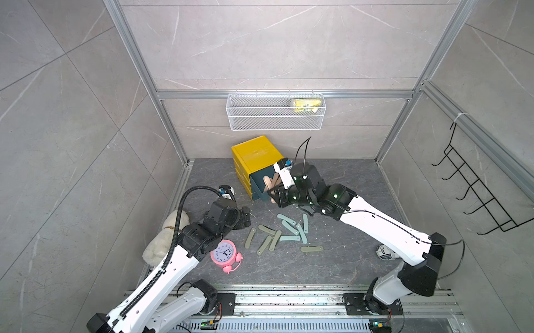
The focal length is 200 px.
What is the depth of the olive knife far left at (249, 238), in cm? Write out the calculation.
Opposite edges: (245, 248), (253, 227)
True size ≈ 9.6 cm
Size in the image = √((253 − 245)² + (248 − 227)²) = 22 px
Depth = focal length × true size ÷ size in the image = 200 × 9.6 ÷ 22 = 87.3 cm
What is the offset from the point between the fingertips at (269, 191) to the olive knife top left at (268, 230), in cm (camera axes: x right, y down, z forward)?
-0.7, 19.6, 22.5
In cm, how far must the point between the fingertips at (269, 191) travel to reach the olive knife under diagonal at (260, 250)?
31.9
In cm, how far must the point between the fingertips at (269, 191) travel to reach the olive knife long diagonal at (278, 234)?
29.6
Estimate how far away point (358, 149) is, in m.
1.210
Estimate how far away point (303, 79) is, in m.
0.893
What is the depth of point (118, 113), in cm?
73.8
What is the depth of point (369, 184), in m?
1.122
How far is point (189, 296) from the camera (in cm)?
60.7
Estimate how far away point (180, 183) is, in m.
1.184
